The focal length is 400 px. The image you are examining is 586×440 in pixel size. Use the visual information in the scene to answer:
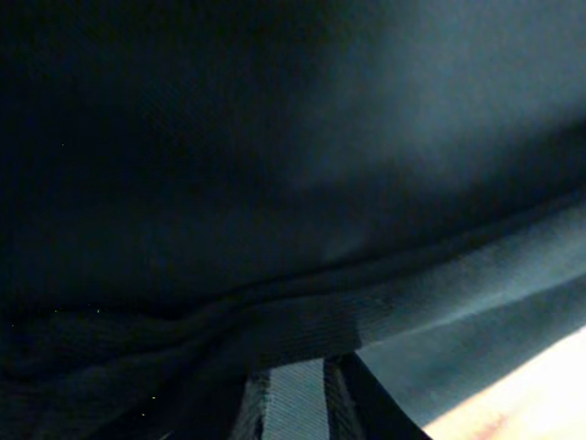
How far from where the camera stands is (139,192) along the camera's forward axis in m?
0.088

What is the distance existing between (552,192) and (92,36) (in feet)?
0.468

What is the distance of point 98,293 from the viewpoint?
0.300 ft

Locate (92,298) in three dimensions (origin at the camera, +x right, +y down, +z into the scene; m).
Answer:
(-0.046, 0.018, 0.091)

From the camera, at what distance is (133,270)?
9.2cm

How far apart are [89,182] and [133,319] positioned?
33mm

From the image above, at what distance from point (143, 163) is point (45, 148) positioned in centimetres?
1.8

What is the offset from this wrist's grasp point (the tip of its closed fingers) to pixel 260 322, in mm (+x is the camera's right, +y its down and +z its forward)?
(-8, -9, 1)

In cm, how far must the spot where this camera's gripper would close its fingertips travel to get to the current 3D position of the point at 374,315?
2.6

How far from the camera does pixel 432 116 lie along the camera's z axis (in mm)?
111

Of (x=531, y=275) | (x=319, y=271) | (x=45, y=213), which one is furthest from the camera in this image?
(x=531, y=275)

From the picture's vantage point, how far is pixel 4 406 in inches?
3.45

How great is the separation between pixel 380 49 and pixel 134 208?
0.069m

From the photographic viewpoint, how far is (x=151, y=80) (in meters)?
0.082

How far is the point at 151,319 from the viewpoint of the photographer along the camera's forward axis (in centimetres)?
9.5

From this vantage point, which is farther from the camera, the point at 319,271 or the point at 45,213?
the point at 319,271

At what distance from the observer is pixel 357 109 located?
0.100 metres

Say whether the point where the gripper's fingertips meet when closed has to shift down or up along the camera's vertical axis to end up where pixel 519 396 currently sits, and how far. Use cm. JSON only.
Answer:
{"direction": "down", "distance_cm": 5.0}

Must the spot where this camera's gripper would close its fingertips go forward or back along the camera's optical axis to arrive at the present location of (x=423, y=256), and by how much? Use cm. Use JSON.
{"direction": "forward", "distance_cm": 2.2}

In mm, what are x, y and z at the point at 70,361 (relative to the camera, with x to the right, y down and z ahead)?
(-51, 32, 91)

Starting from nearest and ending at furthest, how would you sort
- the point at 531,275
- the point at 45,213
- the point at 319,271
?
1. the point at 45,213
2. the point at 319,271
3. the point at 531,275

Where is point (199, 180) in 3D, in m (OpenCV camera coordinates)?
(-0.022, -0.009, 0.092)

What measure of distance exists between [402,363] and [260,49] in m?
0.107

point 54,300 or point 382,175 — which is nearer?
point 54,300

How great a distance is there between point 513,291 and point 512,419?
0.324 feet

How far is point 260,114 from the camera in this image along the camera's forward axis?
0.091m

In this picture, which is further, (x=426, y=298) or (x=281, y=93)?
(x=426, y=298)
